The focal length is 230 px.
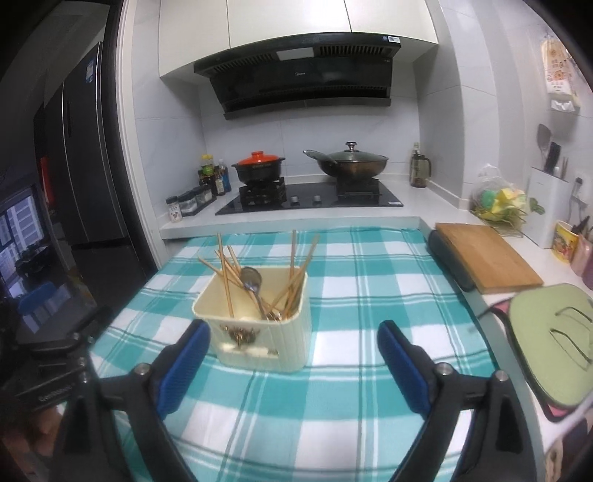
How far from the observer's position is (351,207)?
803 mm

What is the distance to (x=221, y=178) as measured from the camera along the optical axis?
1.19 meters

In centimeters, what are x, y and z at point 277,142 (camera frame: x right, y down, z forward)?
(-8.4, -63.6, 115.7)

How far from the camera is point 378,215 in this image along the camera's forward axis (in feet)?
2.32

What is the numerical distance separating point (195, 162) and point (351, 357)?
121.8 cm

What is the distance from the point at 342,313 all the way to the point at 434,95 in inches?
41.27

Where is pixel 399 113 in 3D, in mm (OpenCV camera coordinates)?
(583, -777, 959)

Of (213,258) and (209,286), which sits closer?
(209,286)

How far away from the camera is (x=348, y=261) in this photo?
0.60 metres

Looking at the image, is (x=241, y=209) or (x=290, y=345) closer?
(x=290, y=345)

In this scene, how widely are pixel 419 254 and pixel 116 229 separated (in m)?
1.24

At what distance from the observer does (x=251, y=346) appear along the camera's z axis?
302mm

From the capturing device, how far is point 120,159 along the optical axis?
63.9 centimetres

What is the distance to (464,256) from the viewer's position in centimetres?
40.4

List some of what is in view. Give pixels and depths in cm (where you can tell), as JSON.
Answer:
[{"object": "green mat", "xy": [548, 345]}, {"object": "red-lidded pot", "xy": [259, 167], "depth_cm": 91.7}, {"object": "wooden cutting board", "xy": [485, 256], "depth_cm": 38.9}, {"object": "teal checked tablecloth", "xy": [352, 389], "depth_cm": 28.9}, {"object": "wok", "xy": [352, 161], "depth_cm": 78.5}, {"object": "cream plastic utensil holder", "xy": [259, 333], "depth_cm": 28.3}]

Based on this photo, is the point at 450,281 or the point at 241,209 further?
the point at 241,209

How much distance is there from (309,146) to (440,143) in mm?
693

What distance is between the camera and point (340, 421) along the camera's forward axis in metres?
0.25
